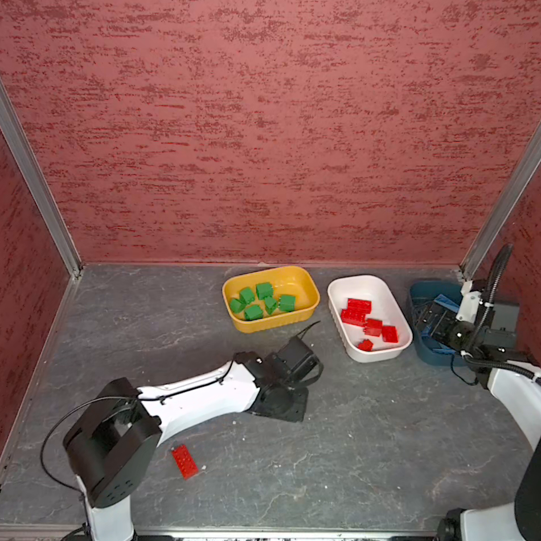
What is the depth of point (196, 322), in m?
1.11
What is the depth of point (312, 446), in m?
0.90
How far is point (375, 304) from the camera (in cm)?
115.3
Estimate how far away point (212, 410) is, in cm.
56.5
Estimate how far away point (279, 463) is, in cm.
87.5
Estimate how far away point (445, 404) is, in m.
0.96
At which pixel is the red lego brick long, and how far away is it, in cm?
(187, 466), 85.3 cm
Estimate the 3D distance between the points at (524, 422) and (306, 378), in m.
0.52
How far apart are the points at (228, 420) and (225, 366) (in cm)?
37.2
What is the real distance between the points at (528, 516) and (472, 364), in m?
0.24
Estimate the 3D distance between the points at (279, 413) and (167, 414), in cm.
32.4
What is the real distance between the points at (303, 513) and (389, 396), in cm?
33.8
